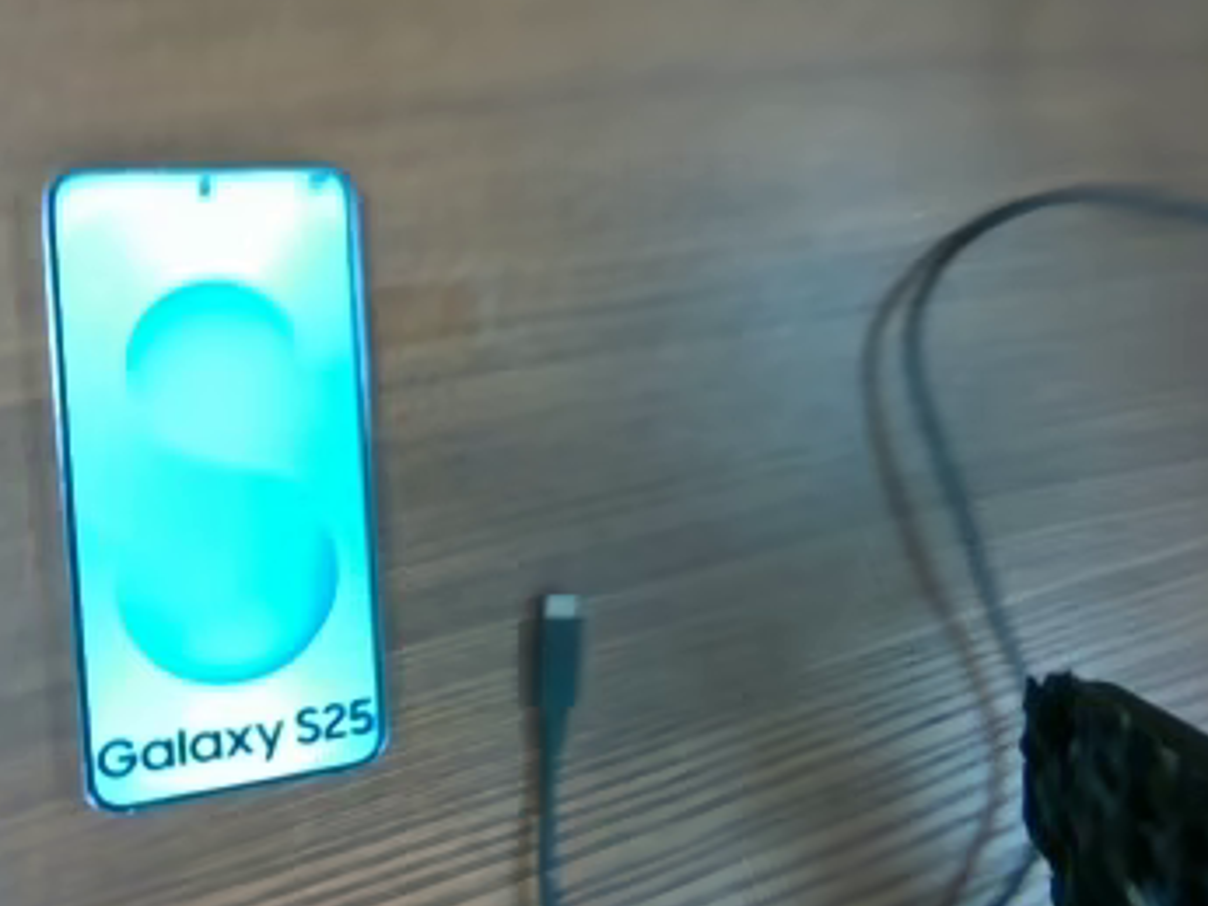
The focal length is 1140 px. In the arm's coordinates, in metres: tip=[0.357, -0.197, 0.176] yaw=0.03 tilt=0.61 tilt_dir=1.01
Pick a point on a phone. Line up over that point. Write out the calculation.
Phone: pixel (204, 260)
Where the gripper would land: (235, 503)
Gap right in the picture ~ -0.008 m
Gap up in the picture ~ 0.057 m
Picture right, in the arm's axes = (cos(yaw), sin(yaw)) = (cos(0.03), sin(0.03)) = (1.000, 0.030)
Picture up, in the arm's axes = (-sin(yaw), cos(yaw)) = (-0.030, 1.000)
Move = gap right * picture right + gap up * picture up = -0.008 * (1.000, 0.030) + 0.057 * (-0.030, 1.000) = (-0.010, 0.057) m
New position = tip + move = (0.357, -0.197) + (-0.010, 0.057) = (0.347, -0.140) m
Length of the move = sqrt((-0.010)**2 + 0.057**2) = 0.058 m
Lined up before the move (within 0.02 m)? 0.058 >= 0.02, so no
